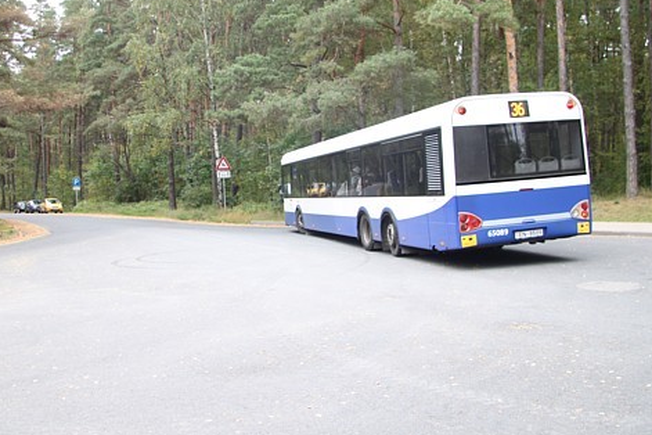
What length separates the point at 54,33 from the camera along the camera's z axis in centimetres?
2821

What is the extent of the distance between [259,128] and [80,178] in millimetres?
36591

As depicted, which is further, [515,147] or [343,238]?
[343,238]

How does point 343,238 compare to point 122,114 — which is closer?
point 343,238

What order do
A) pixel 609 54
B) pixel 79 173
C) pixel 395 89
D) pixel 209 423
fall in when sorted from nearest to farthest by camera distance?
1. pixel 209 423
2. pixel 395 89
3. pixel 609 54
4. pixel 79 173

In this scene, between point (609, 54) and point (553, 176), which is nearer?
point (553, 176)

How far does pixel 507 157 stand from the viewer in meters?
11.9

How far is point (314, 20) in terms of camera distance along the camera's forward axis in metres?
27.1

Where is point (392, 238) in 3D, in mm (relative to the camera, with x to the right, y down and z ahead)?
(1537, 491, 14771)

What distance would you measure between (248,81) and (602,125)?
27.6 metres

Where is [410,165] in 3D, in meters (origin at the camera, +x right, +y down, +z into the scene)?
(1.79, -1.12, 13.42)

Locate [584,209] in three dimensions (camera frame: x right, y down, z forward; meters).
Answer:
(4.90, -0.16, 12.21)

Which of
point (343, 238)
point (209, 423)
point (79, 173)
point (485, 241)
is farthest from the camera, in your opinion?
point (79, 173)

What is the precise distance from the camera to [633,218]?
20.2m

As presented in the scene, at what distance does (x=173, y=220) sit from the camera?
125ft

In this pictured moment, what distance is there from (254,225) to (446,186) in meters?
19.9

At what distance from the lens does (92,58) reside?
52.0 metres

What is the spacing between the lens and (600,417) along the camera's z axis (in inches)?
176

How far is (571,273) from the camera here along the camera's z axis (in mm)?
10741

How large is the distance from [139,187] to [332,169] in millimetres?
40729

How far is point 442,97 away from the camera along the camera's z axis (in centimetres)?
3421

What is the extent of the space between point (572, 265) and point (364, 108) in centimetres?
1853

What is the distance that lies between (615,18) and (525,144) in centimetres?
3612
